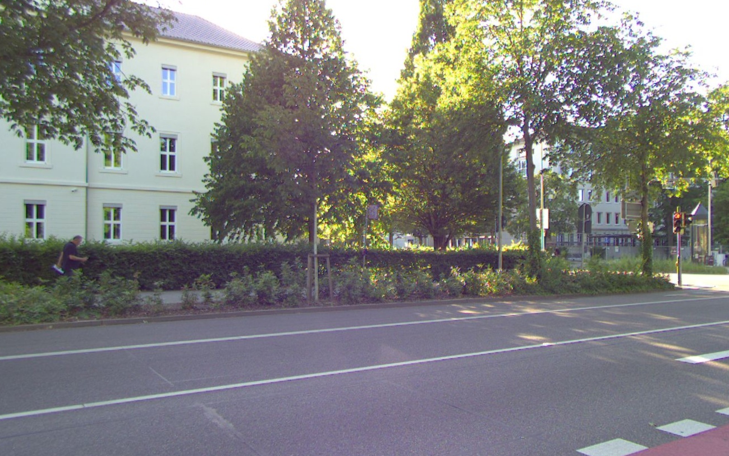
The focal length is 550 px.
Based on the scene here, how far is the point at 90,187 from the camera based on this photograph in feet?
99.1

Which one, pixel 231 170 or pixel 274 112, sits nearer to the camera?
pixel 274 112

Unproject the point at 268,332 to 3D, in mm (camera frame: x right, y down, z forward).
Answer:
(-1625, 1688, 9263)

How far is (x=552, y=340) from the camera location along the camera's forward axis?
829cm

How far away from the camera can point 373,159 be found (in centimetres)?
2316

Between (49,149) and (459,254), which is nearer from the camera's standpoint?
(459,254)

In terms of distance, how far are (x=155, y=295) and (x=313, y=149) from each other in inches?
229

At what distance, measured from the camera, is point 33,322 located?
10357 mm

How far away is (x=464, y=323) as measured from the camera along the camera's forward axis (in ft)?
34.1

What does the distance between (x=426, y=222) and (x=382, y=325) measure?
19.9 metres

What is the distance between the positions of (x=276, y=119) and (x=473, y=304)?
7.13 m

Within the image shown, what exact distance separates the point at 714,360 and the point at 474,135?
16.1 metres

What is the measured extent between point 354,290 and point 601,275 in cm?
1077

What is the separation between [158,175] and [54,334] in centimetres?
2447

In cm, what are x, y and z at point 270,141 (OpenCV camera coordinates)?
(-242, -210, 1405)

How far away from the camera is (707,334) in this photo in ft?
30.2

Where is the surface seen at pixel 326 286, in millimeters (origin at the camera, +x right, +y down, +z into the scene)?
(-1021, 1490, 14747)

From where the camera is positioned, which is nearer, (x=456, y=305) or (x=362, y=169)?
(x=456, y=305)

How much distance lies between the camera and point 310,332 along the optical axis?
9.30m

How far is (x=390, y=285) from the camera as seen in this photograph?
1585 cm

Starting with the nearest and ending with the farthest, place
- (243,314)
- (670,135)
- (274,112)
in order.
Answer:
(243,314)
(274,112)
(670,135)

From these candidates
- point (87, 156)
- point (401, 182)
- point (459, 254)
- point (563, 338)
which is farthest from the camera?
point (87, 156)

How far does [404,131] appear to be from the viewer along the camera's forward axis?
24913mm
